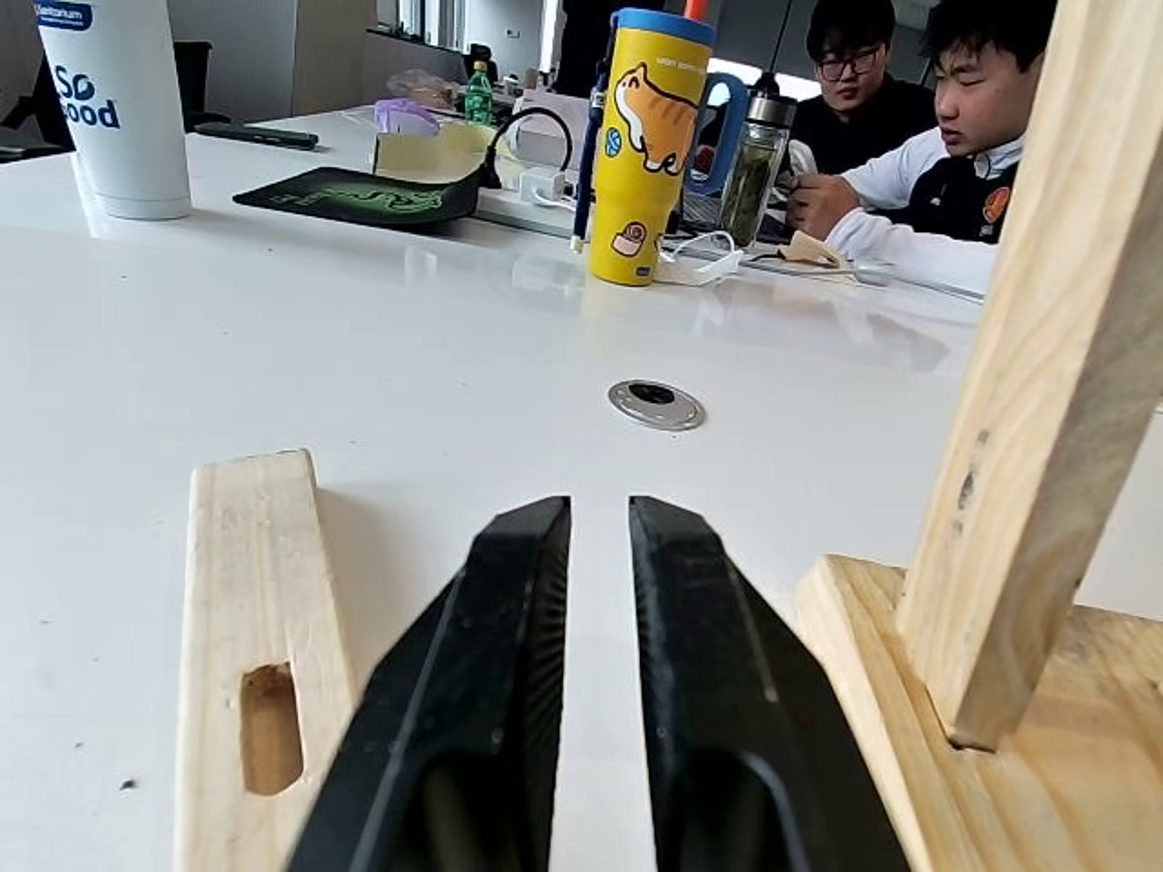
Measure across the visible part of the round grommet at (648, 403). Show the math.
True span: about 5.6 cm
Edges: (610, 394), (703, 417)
Span in the image = sqrt((703 - 610)^2 + (417 - 394)^2) = 96 px
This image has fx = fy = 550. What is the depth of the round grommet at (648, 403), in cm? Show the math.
Distance = focal length * true span / span in the image = 550 * 5.6 / 96 = 32.1 cm
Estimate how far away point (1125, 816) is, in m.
0.131
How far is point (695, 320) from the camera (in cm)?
47.7
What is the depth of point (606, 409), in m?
0.309
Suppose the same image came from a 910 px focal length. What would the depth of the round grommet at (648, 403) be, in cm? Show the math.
Distance = focal length * true span / span in the image = 910 * 5.6 / 96 = 53.1 cm
